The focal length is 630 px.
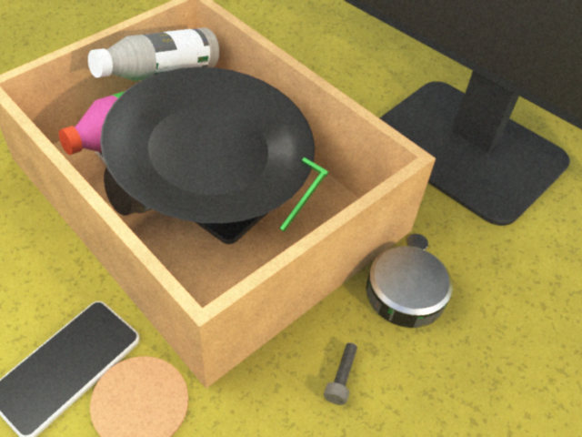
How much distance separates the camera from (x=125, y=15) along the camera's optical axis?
981mm

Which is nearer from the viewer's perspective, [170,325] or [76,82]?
[170,325]

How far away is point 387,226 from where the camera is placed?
67.4 cm

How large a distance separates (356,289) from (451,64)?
0.43 m

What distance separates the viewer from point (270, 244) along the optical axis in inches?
28.05

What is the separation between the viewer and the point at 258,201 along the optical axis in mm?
632

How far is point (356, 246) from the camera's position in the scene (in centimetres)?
64.5

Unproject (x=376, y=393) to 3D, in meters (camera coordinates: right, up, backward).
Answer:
(0.082, -0.169, -0.612)

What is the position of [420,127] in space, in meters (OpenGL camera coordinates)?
(0.170, 0.120, -0.839)

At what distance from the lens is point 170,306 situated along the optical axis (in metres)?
0.55

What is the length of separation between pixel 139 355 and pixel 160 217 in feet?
0.57

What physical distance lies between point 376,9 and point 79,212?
1.459 ft

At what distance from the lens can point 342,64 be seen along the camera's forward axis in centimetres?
93.1

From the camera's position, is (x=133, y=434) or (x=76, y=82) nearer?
(x=133, y=434)

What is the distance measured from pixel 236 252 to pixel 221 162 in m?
0.10

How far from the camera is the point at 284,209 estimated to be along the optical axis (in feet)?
2.45

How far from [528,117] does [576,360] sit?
14.31 inches

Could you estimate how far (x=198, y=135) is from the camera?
68.8 cm

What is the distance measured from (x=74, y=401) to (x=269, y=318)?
0.20 metres

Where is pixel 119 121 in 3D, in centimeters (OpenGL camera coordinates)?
(-18.4, 10.4, -66.5)
